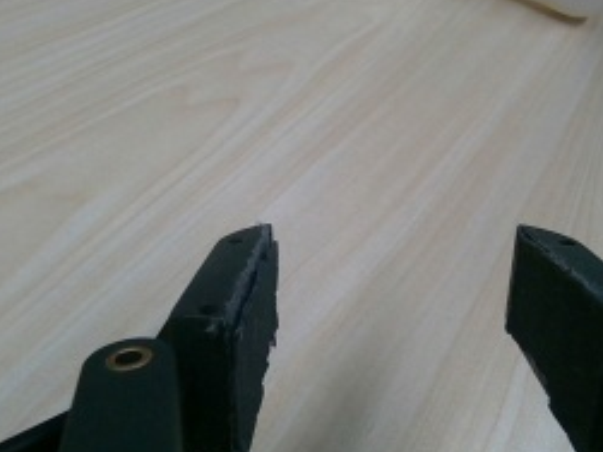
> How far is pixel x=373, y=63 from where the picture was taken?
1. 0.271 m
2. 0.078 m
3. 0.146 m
1
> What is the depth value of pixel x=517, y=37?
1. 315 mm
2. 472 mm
1
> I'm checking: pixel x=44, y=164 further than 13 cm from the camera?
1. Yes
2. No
1
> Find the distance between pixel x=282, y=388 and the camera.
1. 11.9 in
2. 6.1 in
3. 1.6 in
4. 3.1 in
2
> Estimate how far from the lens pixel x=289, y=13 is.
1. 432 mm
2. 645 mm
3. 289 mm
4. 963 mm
3
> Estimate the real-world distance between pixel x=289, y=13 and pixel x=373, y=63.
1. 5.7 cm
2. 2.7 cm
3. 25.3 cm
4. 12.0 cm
1
